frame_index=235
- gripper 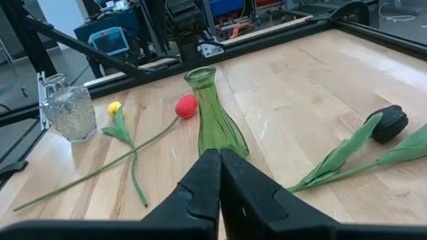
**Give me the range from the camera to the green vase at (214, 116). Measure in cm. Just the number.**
33.9

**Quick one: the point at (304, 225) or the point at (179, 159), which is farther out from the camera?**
point at (179, 159)

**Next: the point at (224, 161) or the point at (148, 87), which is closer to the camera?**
point at (224, 161)

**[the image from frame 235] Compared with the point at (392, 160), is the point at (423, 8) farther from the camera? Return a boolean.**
true

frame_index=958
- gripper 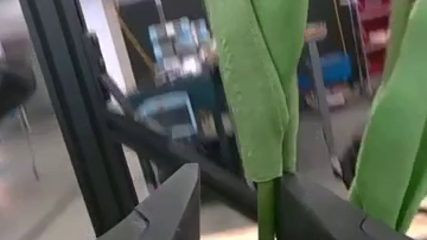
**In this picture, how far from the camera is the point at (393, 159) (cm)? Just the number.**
9.6

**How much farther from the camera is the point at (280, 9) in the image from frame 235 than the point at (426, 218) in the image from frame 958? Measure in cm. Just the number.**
270.9

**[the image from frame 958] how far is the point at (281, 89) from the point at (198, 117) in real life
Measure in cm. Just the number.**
229.7

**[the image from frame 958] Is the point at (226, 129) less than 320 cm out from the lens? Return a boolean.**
true

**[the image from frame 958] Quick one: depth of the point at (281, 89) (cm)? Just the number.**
9.6

